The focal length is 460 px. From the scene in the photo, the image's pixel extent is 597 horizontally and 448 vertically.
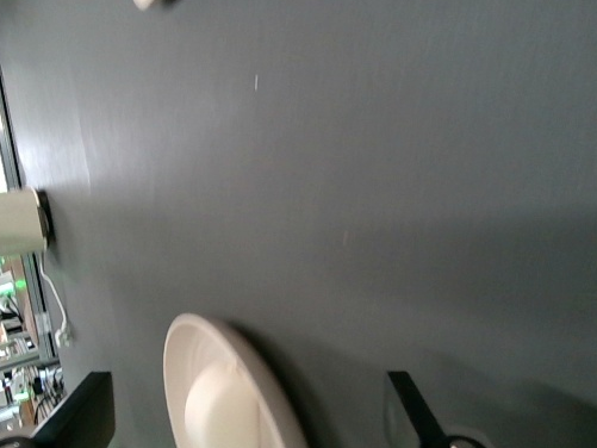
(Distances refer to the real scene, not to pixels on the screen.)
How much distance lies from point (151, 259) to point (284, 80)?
0.271 m

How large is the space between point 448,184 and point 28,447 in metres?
0.150

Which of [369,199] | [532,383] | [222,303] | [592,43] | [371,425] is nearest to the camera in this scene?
[592,43]

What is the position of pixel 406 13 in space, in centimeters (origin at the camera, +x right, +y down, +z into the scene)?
(3.9, -7.6, 16.8)

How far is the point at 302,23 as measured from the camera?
21.3 centimetres

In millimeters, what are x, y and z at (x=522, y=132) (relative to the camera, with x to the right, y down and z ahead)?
(68, -28, 144)

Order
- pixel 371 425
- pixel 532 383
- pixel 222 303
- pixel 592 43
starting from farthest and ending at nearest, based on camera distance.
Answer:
pixel 222 303 → pixel 371 425 → pixel 532 383 → pixel 592 43

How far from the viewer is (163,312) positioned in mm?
438

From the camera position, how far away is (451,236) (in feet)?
0.560

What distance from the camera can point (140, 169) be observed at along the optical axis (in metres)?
0.425

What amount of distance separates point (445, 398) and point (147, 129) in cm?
32.0

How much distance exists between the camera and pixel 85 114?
0.555 m

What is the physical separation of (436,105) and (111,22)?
0.370m

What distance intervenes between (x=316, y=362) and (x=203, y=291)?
0.447 feet

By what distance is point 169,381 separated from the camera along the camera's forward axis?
1.249ft

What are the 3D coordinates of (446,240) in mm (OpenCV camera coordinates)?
(54, 6, 172)

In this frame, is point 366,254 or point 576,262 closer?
point 576,262

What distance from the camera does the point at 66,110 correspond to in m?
0.637

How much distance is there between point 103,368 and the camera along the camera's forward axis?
74.5 centimetres

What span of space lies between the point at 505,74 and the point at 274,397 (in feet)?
0.660

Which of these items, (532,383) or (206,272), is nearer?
(532,383)

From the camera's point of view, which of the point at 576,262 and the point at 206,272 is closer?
the point at 576,262

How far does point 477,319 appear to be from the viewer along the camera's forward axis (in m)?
0.168
